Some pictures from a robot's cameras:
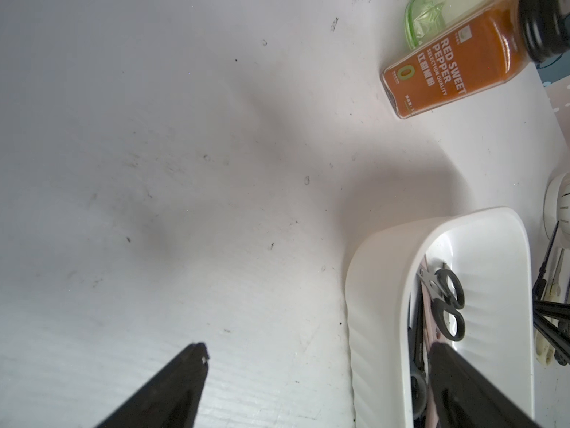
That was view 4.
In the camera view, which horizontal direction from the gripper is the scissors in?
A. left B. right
B.
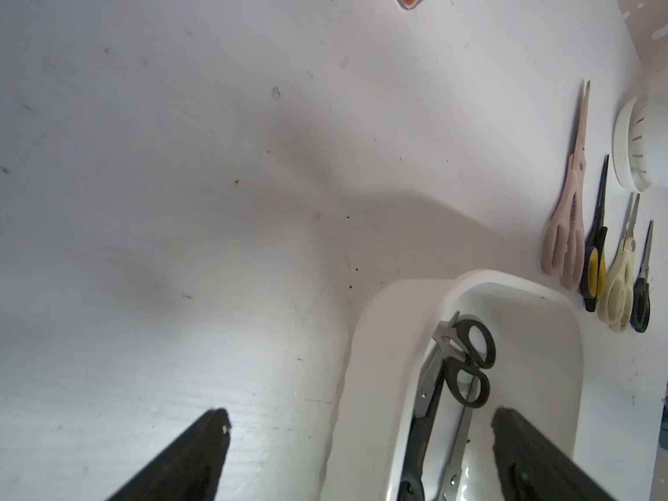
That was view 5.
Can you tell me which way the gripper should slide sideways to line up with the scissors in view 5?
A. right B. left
A.
